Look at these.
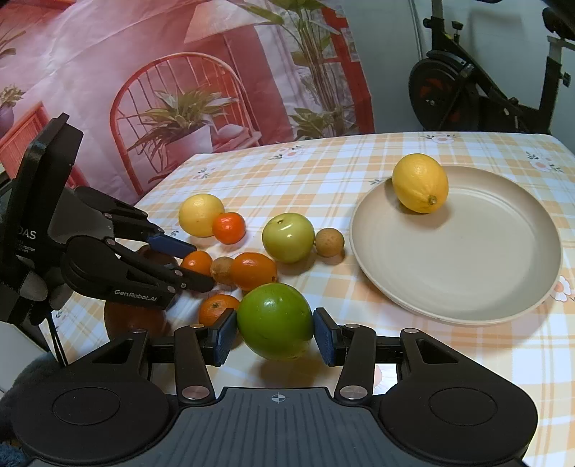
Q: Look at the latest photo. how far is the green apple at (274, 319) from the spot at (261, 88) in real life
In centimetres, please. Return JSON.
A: {"result_cm": 81.4}
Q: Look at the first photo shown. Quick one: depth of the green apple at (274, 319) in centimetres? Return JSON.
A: {"result_cm": 12.5}
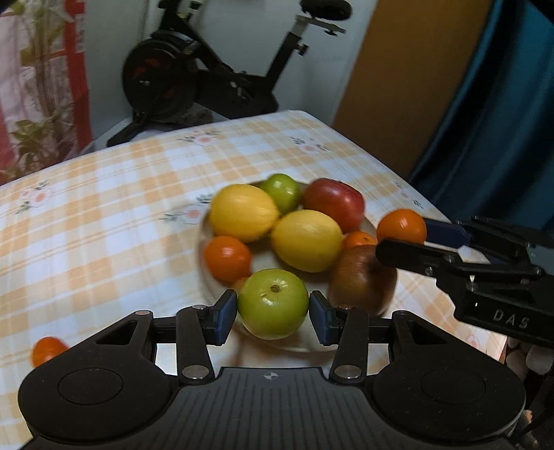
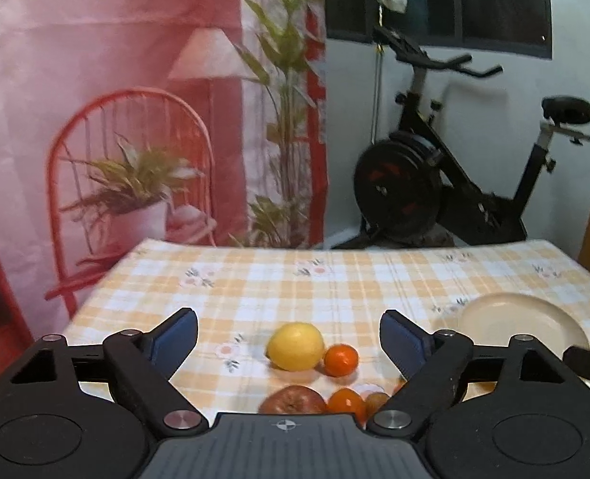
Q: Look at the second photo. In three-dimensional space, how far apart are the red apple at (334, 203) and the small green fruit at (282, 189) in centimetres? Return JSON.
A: {"result_cm": 5.4}
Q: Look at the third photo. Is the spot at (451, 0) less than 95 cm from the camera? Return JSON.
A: {"result": false}
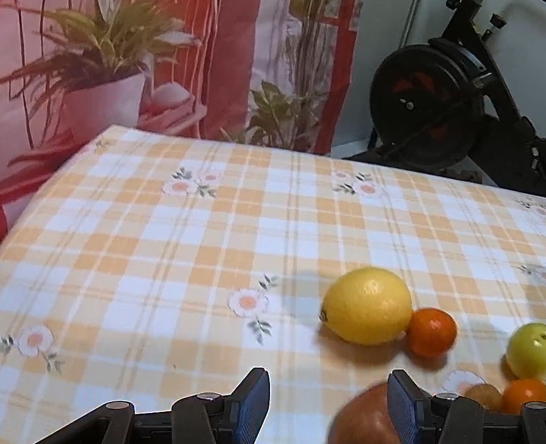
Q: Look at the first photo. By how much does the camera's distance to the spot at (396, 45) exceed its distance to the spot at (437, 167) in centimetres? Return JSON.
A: {"result_cm": 84.9}
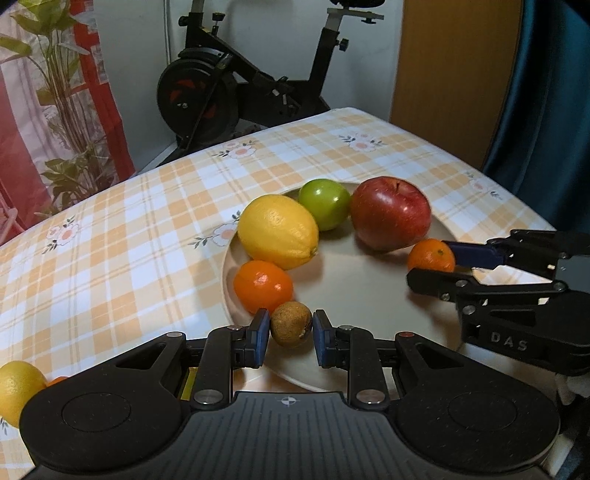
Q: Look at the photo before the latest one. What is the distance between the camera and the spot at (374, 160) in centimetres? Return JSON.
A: {"result_cm": 158.2}
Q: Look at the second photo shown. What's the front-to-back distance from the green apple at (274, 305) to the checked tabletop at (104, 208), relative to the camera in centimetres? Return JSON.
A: {"result_cm": 11.4}
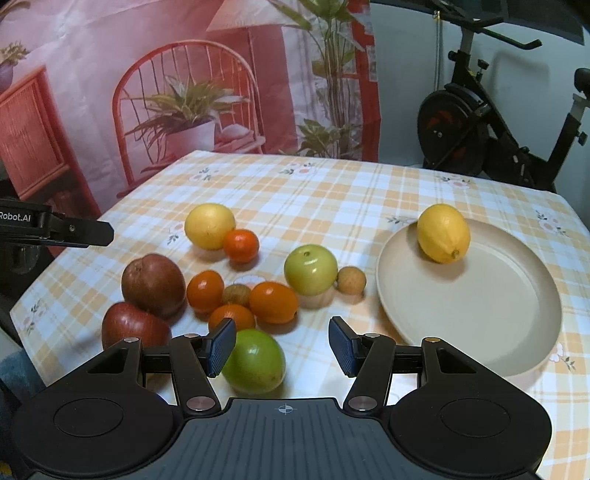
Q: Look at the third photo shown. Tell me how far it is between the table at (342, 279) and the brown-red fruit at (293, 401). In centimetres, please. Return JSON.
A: {"result_cm": 30.3}
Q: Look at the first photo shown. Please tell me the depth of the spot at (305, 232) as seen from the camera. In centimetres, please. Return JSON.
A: {"result_cm": 23.3}
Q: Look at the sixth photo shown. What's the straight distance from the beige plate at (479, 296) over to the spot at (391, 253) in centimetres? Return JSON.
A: {"result_cm": 10.0}
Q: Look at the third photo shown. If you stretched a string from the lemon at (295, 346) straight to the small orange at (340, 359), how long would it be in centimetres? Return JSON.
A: {"result_cm": 5.1}
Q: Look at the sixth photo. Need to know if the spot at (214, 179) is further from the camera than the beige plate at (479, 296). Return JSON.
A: {"result": true}
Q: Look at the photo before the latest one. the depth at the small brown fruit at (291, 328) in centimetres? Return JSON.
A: {"result_cm": 14.9}
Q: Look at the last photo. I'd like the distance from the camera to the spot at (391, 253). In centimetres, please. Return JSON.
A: {"result_cm": 25.3}
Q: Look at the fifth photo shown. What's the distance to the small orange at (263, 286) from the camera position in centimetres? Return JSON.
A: {"result_cm": 18.0}
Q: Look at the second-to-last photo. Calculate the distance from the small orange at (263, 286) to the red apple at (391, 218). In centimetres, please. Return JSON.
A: {"result_cm": 10.3}
